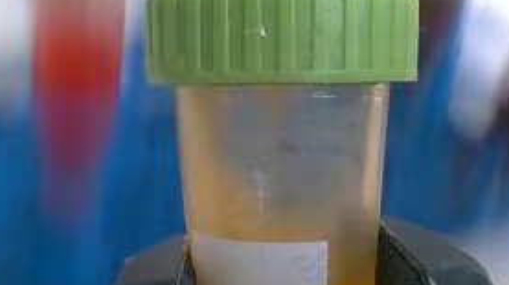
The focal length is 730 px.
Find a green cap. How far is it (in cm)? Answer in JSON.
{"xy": [247, 28], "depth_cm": 7.7}
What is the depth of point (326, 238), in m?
0.08
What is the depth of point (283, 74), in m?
0.08
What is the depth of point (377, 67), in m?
0.08
